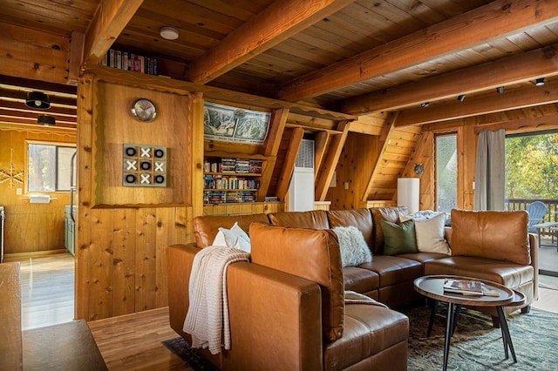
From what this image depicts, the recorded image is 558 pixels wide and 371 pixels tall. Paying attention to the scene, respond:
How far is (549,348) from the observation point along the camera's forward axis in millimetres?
2545

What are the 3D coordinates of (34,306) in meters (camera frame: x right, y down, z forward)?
(-2.47, 1.22, 3.51)

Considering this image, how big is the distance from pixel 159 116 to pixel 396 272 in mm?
2756

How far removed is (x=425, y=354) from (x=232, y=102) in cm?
309

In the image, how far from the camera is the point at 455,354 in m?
2.45

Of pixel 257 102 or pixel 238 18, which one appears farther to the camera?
pixel 257 102

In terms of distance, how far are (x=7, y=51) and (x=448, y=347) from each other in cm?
401

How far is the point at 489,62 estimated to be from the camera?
142 inches

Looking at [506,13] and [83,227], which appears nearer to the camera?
[506,13]

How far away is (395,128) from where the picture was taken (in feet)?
19.2

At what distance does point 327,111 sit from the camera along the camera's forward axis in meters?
4.86

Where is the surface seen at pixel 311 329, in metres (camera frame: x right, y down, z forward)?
(0.15, 0.64, 1.54)

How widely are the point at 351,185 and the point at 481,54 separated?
3317mm

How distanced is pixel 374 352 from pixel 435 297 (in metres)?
0.80

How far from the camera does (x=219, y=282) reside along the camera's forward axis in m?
2.00

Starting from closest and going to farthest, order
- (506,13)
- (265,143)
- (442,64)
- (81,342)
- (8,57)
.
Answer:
(81,342) < (506,13) < (8,57) < (442,64) < (265,143)

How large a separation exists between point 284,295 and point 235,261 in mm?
539

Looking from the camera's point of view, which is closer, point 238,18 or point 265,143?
point 238,18

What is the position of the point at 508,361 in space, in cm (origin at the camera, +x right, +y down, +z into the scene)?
(155, 119, 235)

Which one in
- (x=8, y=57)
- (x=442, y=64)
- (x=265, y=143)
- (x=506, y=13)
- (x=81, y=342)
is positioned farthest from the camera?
(x=265, y=143)

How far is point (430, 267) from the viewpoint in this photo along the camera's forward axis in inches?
132

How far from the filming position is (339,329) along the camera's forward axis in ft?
5.43

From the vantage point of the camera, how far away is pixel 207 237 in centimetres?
277
